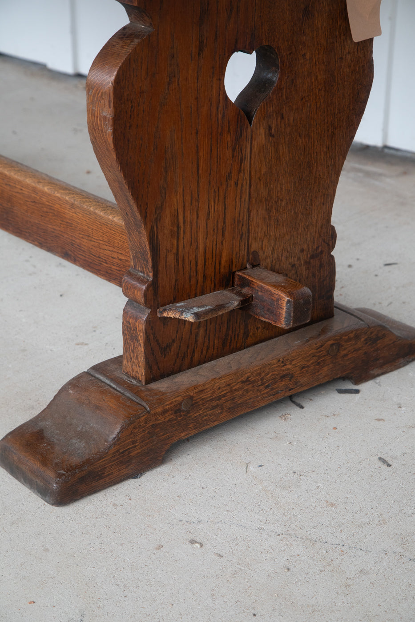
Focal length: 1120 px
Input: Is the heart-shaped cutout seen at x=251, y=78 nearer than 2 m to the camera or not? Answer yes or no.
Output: Yes.
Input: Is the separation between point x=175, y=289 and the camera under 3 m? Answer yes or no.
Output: Yes.
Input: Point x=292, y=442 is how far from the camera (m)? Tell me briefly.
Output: Roughly 1.66 m.
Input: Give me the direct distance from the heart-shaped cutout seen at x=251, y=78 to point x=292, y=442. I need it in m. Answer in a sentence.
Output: I get 0.53 m.
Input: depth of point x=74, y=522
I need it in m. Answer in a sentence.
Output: That's 1.49 m.
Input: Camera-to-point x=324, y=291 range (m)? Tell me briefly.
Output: About 1.76 m.
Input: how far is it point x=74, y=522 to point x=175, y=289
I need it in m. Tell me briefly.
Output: Roughly 0.34 m in a straight line.
